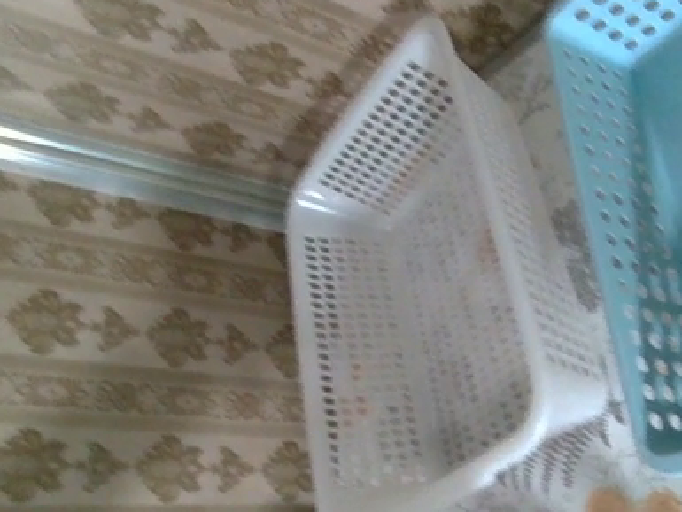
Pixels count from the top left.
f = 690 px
distance the blue basket at (615, 222) to the point at (121, 213) (centimetres) = 58.1
straight-line distance the point at (34, 293) to the point at (202, 447) (centimetres) = 23.3
farther item, the blue basket at (615, 222) vs the point at (121, 213) = point at (121, 213)
the point at (190, 39) z-depth (centimetres) = 64.3
distance camera to the point at (66, 6) (centimetres) = 60.6
